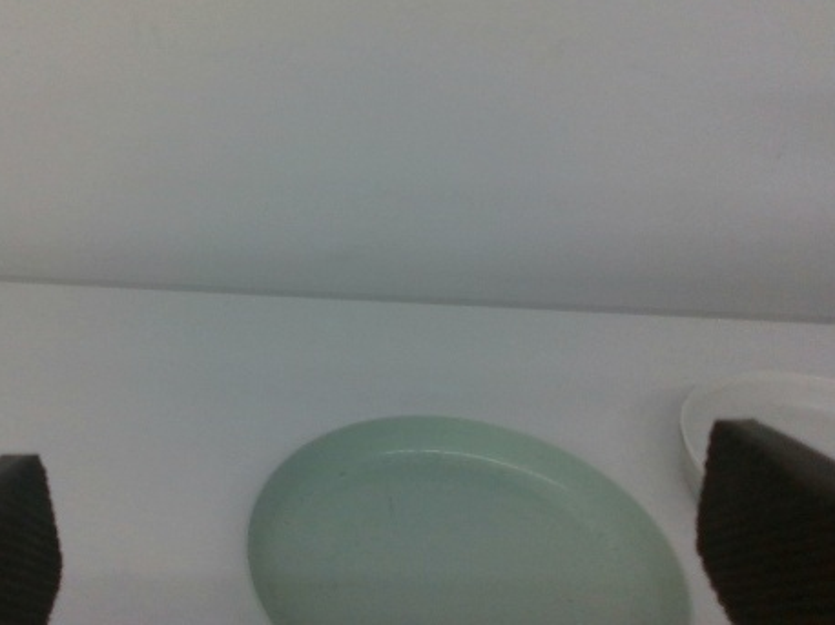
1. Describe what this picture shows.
A pale green, rounded dish and part of a white dish sit on a white surface in front of a plain light wall or panel, with dark gripper fingers at the lower left and right edges.
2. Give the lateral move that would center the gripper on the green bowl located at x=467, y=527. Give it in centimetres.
Right 5 centimetres
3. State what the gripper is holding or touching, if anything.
The gripper does not appear to be holding anything, though its right finger overlaps the white dish in view and it's unclear whether they touch.
